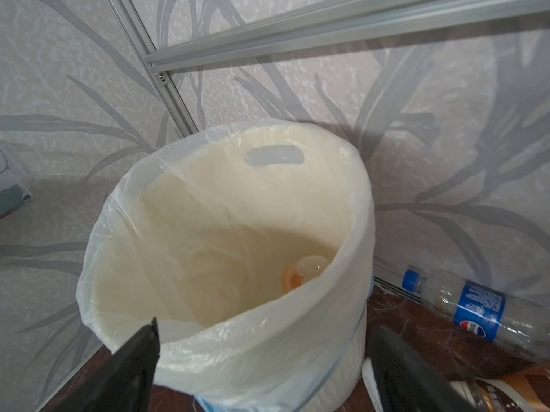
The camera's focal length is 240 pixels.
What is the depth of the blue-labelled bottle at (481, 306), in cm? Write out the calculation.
Real span ~ 5.9 cm
Edge pixels: (469, 331), (490, 289)
Apparent span = sqrt((490 - 469)**2 + (331 - 289)**2) = 47 px
Depth = focal length * real span / apparent span = 240 * 5.9 / 47 = 30.1 cm
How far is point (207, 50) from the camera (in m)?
0.381
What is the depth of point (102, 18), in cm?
45.9
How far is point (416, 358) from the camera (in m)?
0.072
